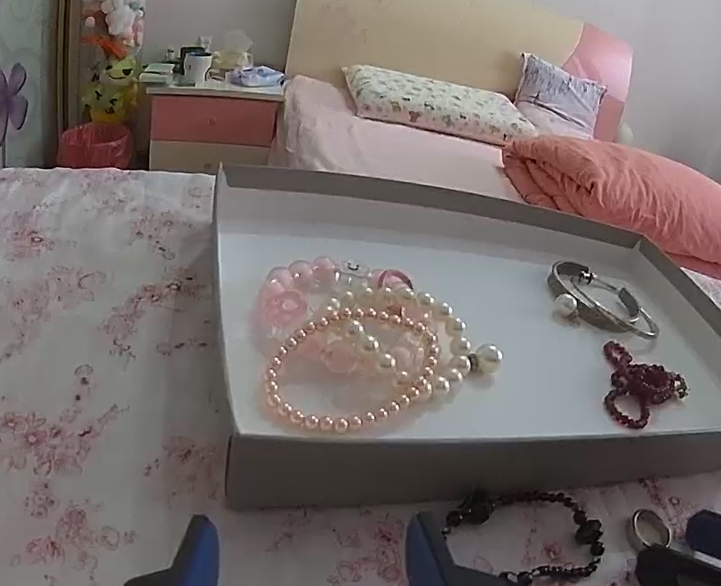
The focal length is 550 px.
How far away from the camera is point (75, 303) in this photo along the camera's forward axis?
0.227 m

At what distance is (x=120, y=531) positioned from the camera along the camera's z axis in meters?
0.141

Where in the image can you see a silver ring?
(647, 525)

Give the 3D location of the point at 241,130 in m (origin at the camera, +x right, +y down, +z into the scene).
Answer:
(-0.399, -0.579, 1.822)

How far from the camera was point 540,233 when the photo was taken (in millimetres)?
374

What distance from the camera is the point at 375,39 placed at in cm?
198.2

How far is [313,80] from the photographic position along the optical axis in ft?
6.617

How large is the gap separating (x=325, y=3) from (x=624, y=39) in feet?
4.524

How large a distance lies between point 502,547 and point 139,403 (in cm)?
14.1

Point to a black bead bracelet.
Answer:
[538,538]

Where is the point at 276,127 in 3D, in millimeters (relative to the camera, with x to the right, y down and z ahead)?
(-283, -588, 1848)

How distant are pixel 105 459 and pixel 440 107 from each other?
5.799 feet

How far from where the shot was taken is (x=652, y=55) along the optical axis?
2.218 metres

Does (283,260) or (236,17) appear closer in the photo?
(283,260)

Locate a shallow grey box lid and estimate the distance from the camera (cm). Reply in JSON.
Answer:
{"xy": [512, 470], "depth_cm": 17.5}

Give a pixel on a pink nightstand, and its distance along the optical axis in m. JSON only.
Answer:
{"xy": [213, 120], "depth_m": 1.784}

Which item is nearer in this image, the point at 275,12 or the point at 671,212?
the point at 671,212

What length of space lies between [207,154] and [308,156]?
2.060ft

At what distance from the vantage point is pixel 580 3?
6.729ft

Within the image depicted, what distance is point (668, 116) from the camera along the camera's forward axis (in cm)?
240.5

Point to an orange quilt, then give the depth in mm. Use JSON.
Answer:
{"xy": [636, 190], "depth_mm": 1159}

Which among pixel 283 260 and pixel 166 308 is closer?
pixel 166 308
